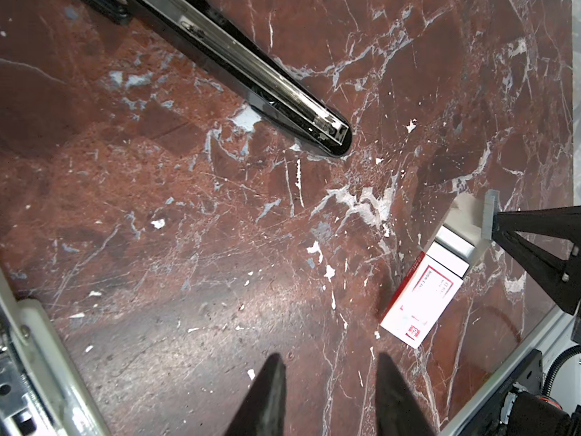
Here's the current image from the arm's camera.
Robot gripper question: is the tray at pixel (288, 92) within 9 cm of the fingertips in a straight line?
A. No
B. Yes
A.
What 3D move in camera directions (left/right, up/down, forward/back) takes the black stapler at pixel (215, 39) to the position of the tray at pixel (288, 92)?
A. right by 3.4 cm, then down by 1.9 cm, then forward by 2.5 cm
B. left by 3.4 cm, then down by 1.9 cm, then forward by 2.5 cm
A.
